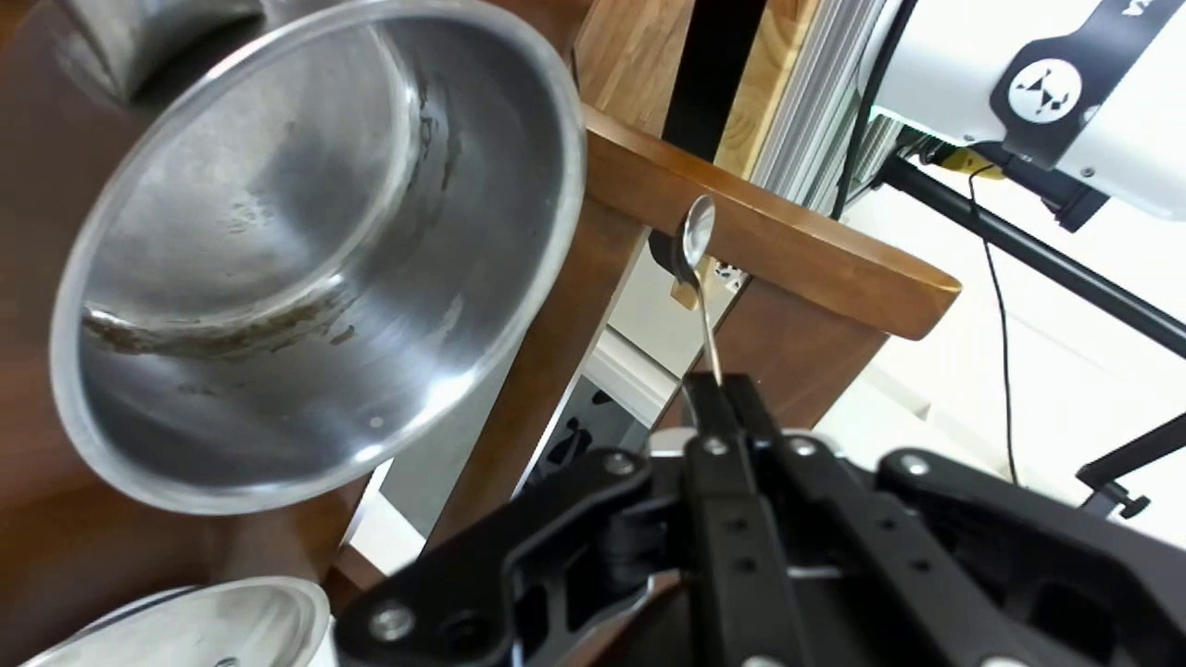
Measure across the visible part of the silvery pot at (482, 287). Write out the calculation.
Real span ≈ 14.0 cm
Edge pixels: (83, 460), (548, 44)
Apparent span = √((548 - 83)² + (460 - 44)²) = 624 px
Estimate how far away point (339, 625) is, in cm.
8.2
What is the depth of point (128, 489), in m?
0.153
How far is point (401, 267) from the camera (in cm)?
26.4
